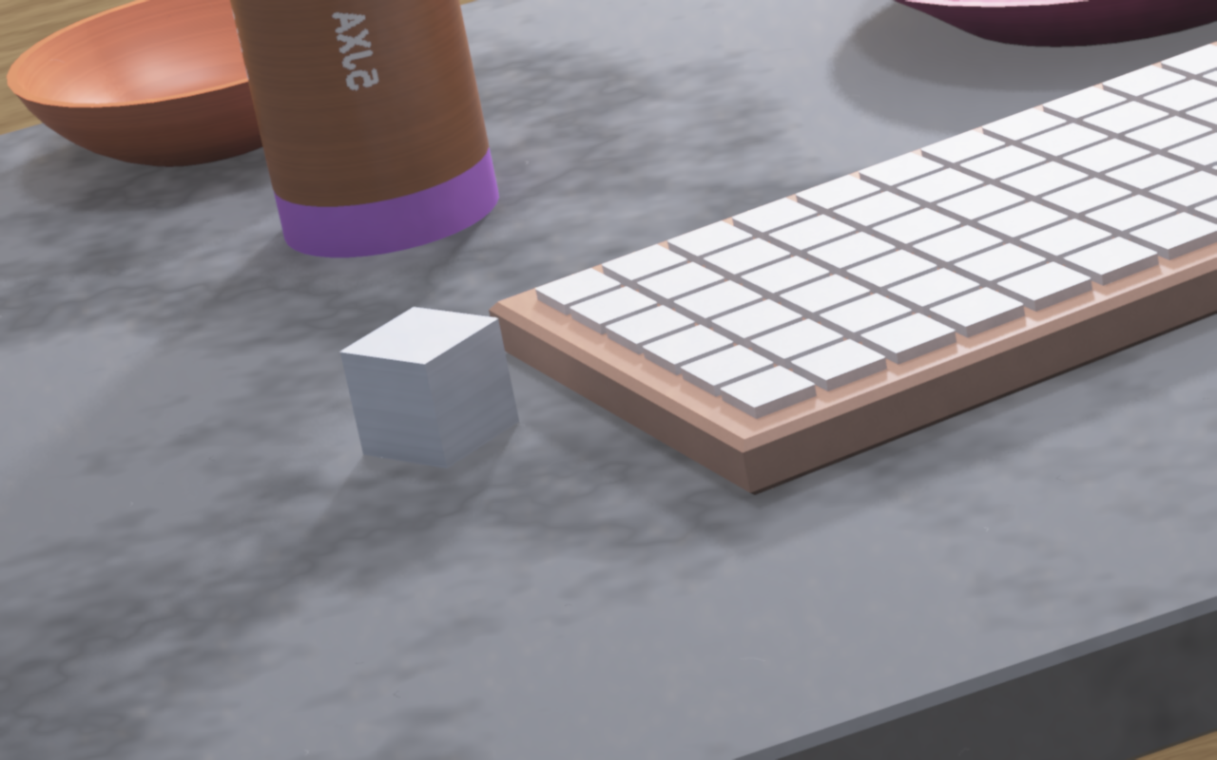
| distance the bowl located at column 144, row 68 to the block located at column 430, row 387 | 33.6 centimetres |
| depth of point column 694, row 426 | 92.8 centimetres |
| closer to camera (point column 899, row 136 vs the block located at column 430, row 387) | the block located at column 430, row 387 |
